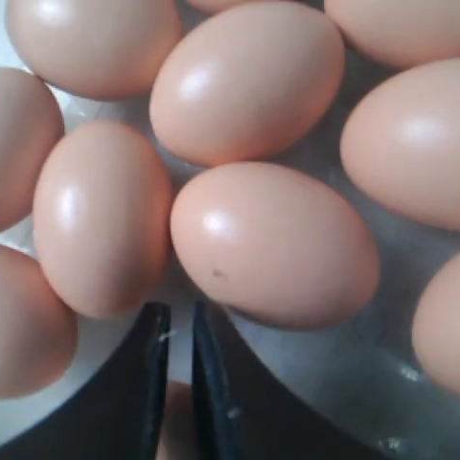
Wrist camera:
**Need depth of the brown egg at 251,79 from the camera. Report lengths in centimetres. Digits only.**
11.9

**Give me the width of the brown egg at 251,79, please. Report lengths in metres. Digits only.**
0.054

